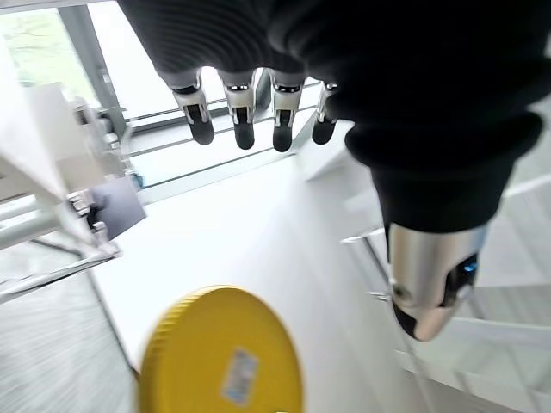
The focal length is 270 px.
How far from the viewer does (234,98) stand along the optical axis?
13.6cm

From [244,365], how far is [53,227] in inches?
25.11

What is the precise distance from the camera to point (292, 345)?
0.321 m

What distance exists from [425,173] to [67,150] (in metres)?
0.937

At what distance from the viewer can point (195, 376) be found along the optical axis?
23.5 cm

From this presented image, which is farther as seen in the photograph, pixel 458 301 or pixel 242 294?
pixel 242 294

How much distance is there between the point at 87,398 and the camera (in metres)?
1.693

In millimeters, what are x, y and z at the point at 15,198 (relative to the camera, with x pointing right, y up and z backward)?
(-470, 42, -471)

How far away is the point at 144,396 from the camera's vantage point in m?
0.195

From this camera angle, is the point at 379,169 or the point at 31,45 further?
the point at 31,45

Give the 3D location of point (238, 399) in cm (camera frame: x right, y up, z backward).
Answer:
(-4.2, -17.6, -26.7)

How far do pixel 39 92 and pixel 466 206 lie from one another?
109.1 cm

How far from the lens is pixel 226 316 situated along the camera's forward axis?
27.6cm

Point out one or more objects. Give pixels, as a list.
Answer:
- yellow plate (219,357)

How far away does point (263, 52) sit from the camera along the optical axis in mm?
73

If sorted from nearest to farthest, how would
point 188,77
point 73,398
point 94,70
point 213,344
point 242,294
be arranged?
point 188,77, point 213,344, point 242,294, point 94,70, point 73,398

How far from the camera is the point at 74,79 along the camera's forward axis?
1216mm

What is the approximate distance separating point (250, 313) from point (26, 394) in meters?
1.631
